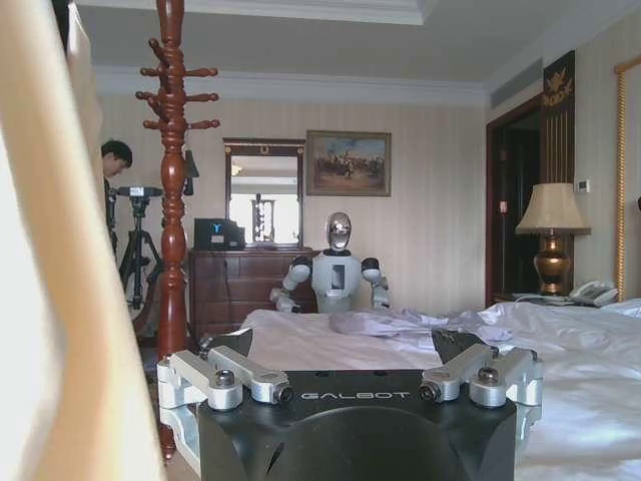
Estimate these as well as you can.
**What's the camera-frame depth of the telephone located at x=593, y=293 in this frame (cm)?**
Estimated at 222.7 centimetres.

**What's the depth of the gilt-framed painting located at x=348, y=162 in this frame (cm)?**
Estimated at 373.7 centimetres.

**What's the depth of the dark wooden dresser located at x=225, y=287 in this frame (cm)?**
Estimated at 315.6 centimetres.

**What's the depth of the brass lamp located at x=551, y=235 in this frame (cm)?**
Estimated at 255.4 centimetres.

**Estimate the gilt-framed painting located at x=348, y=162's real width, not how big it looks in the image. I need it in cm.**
Around 81.4 centimetres, I'd say.

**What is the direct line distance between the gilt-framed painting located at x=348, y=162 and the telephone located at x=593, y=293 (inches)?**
About 88.7 inches apart.

